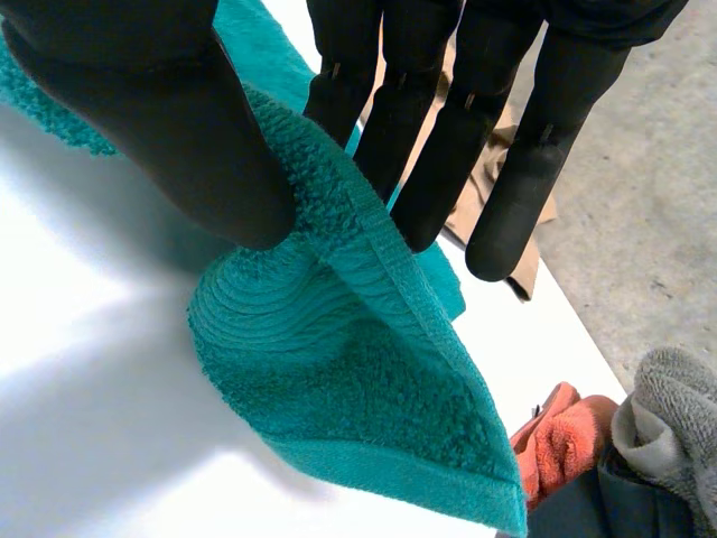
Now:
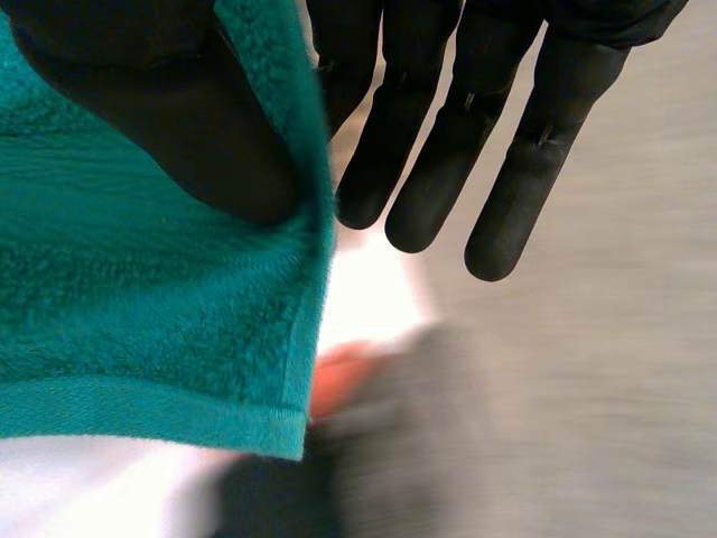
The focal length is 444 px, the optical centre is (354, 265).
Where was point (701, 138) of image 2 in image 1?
out of view
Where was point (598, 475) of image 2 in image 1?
out of view
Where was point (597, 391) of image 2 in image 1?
out of view
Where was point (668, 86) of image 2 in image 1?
out of view
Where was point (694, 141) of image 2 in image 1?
out of view
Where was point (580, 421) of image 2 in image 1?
out of view
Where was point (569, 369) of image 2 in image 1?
out of view
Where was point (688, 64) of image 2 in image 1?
out of view
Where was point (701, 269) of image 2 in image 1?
out of view
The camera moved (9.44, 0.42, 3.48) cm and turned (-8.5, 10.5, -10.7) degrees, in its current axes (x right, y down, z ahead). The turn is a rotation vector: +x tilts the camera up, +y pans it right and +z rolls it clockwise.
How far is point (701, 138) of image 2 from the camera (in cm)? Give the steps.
Match in image 1: out of view, so can't triangulate
Estimated depth: about 45.4 cm
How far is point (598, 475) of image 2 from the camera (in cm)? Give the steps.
Match in image 1: out of view, so can't triangulate
Estimated depth: about 51.6 cm
